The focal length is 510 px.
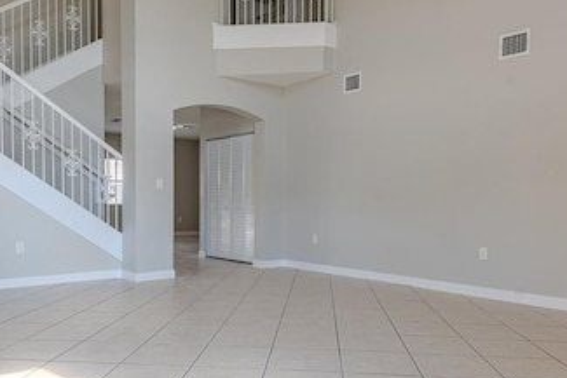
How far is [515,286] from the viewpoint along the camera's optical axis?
490 centimetres

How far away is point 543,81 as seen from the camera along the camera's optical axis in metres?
4.75

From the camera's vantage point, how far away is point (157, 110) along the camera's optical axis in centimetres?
596

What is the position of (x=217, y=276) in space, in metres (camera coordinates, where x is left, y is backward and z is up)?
(0.85, -6.39, -1.11)

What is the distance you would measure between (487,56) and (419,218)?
5.81 ft

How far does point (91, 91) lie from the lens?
6.72 meters

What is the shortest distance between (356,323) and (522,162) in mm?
2241

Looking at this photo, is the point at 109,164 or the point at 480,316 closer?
the point at 480,316

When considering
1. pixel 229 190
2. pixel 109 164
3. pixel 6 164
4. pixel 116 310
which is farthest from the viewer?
pixel 229 190

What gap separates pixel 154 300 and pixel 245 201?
10.3 feet

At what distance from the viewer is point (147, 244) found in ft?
19.2

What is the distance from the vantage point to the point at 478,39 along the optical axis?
5206mm

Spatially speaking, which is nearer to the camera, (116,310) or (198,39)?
(116,310)

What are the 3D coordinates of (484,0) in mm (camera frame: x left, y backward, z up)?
(-1937, -5167, 1830)

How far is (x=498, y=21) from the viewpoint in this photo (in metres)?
5.07

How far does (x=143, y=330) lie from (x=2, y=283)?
8.02ft

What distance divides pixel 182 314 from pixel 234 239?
3.73 m

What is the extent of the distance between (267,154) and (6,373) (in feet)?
16.1

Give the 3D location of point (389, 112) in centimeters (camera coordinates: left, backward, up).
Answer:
(-120, -596, 87)

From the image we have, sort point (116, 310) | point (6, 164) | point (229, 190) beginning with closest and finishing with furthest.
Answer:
point (116, 310), point (6, 164), point (229, 190)

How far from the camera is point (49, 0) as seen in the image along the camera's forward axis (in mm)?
7126

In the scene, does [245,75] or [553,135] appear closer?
[553,135]

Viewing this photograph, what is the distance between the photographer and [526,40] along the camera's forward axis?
15.9 ft
